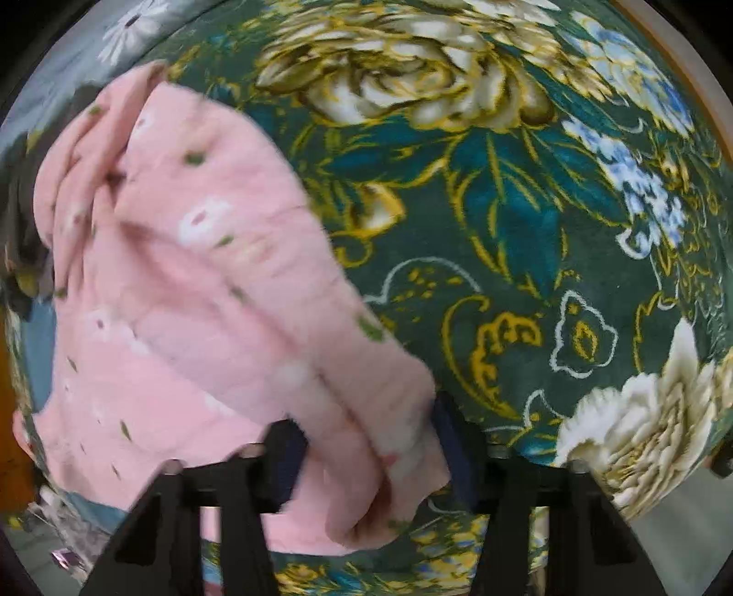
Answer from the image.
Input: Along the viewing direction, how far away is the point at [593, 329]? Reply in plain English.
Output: The point at [593, 329] has a depth from the camera of 12.4 cm.
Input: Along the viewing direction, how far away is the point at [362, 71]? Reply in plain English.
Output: The point at [362, 71] has a depth from the camera of 13.8 cm.
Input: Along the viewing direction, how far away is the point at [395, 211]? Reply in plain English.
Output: The point at [395, 211] has a depth from the camera of 14.3 cm.
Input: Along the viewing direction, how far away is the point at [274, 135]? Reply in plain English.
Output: The point at [274, 135] has a depth from the camera of 14.9 cm.
